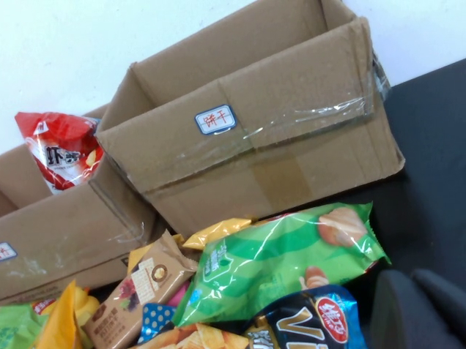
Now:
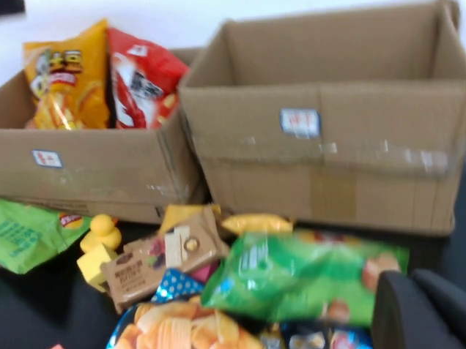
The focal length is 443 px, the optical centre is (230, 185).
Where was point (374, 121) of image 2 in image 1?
[278, 90]
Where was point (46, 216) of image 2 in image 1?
[18, 309]
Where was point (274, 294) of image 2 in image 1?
[246, 287]
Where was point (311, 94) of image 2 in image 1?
[212, 88]
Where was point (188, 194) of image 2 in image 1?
[147, 233]
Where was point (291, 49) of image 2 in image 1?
[197, 68]
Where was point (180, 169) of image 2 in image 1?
[129, 211]
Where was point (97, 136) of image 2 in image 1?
[35, 209]
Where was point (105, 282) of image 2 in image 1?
[92, 347]
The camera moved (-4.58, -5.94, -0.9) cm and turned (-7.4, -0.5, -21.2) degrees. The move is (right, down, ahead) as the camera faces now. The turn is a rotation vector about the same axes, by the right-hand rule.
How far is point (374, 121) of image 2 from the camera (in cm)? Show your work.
In image 1: (278, 90)
Lens distortion: small
Corrected for the turn = (278, 90) rotated by (7.4, 0.5, 21.2) degrees = (326, 55)
Parallax in y = 55 − 121 = -66 px
Pixels from centre = 55 − 185 = -130 px
Depth = (focal length × move down − pixels from centre × move ahead) ÷ parallax = (443 × (-5.94) − (-130) × (-0.9)) ÷ (-66) = (-2631.42 − 117) ÷ (-66) = -2748.42 ÷ (-66) = 41.6 cm
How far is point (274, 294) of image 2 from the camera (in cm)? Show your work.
In image 1: (246, 287)
Lens distortion: small
Corrected for the turn = (246, 287) rotated by (7.4, 0.5, 21.2) degrees = (223, 229)
Parallax in y = 229 − 294 = -65 px
Pixels from centre = 229 − 185 = 44 px
Depth = (focal length × move down − pixels from centre × move ahead) ÷ parallax = (443 × (-5.94) − 44 × (-0.9)) ÷ (-65) = (-2631.42 − (-39.6)) ÷ (-65) = -2591.82 ÷ (-65) = 39.9 cm
